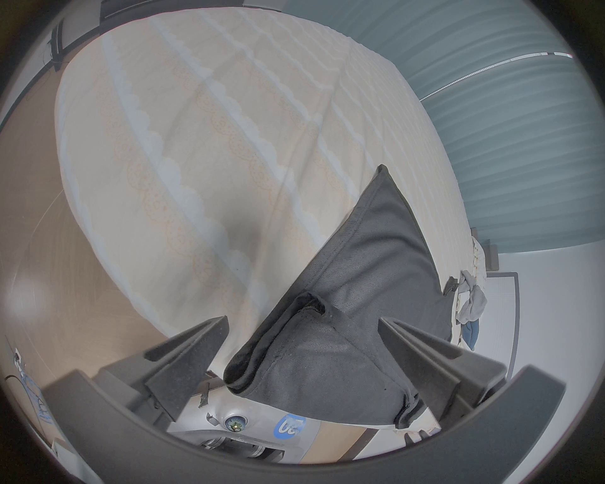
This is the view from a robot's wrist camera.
Checking: how far is point [286, 167] from point [278, 375]?
A) 94 mm
B) 339 mm
C) 179 mm
C
Check whether point [409, 245] lies at a greater depth than point [262, 304].
A) No
B) Yes
B
Point [286, 167]: more than 70 mm from the lens or not?
A) No
B) Yes
B
camera to point [278, 375] distance pls
A) 237 mm
B) 110 mm
B
Distance from point [409, 245] to point [232, 279]?
A) 471 mm
B) 142 mm
C) 259 mm
D) 78 mm
C
Which is more close to camera, point [409, 229] or point [149, 254]?
A) point [409, 229]
B) point [149, 254]
B
